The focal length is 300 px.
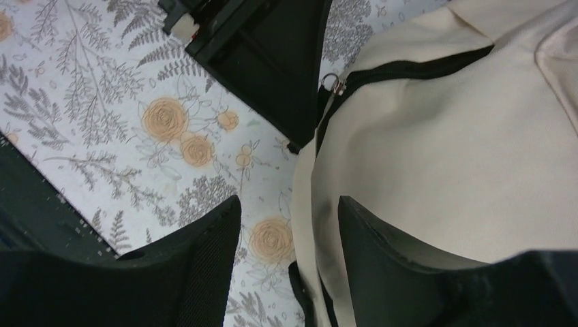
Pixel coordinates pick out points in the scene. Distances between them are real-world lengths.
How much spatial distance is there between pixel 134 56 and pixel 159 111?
56 millimetres

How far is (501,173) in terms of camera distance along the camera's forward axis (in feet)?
0.57

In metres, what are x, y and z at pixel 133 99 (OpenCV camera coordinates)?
(-0.145, -0.061, 0.267)

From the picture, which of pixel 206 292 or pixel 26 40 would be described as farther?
pixel 26 40

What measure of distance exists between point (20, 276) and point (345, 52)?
11.01 inches

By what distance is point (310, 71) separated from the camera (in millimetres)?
155

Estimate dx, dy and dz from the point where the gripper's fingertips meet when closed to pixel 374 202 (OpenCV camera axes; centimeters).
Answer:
(5.3, 0.4, 3.8)

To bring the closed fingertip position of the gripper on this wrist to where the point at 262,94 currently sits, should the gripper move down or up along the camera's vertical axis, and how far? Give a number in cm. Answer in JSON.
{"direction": "up", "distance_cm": 5.6}

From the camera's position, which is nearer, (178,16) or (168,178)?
(178,16)

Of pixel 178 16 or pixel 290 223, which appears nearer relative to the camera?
pixel 178 16

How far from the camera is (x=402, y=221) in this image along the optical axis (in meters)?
0.18

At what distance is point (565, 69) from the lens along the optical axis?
17.2 centimetres

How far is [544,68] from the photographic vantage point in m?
0.17

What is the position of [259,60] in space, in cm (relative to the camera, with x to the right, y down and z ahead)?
(-1.6, -5.2, 14.5)

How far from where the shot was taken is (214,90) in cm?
27.0

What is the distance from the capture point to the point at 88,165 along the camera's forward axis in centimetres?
26.5

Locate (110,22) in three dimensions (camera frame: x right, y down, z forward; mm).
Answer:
(-167, -133, 268)

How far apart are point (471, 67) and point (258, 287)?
0.24 m

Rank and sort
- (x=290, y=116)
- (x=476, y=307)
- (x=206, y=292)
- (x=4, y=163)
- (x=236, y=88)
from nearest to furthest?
(x=476, y=307)
(x=206, y=292)
(x=236, y=88)
(x=290, y=116)
(x=4, y=163)

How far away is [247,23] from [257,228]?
7.12 inches

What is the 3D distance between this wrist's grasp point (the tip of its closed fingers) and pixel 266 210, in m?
0.12

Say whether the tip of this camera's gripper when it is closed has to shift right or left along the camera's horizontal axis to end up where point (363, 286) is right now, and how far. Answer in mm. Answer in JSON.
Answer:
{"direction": "right", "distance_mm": 25}

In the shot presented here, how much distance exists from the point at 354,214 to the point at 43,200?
0.948 feet

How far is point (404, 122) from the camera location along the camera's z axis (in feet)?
0.62

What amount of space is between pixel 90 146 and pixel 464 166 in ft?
0.99

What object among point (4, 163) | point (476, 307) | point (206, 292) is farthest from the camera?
point (4, 163)

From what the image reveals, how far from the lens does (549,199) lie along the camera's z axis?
170mm
